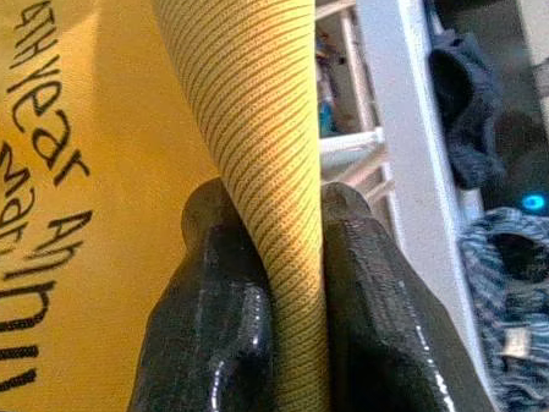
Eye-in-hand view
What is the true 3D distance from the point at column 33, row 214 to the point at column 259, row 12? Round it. 10 cm
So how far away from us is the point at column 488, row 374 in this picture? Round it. 52 cm
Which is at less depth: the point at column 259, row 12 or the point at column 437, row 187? The point at column 259, row 12
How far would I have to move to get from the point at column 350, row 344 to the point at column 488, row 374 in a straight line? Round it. 53 cm
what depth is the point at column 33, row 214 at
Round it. 14 cm
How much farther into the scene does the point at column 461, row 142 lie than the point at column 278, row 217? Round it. 50 cm
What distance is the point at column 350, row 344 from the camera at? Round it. 6 cm
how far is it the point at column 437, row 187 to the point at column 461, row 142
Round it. 14 cm
